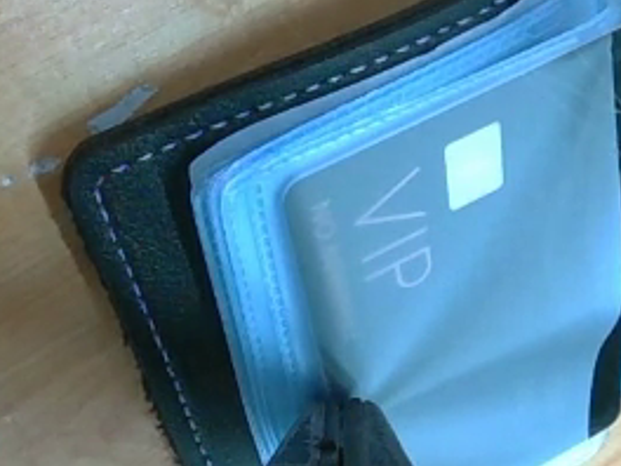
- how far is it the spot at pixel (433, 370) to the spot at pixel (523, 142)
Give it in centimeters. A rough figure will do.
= 4
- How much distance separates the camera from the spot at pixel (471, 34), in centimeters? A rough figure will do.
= 13
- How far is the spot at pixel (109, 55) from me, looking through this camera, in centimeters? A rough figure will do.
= 11
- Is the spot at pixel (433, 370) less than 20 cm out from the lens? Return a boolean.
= True
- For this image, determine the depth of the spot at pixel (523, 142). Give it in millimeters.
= 136
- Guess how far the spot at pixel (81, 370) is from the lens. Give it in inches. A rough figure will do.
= 5
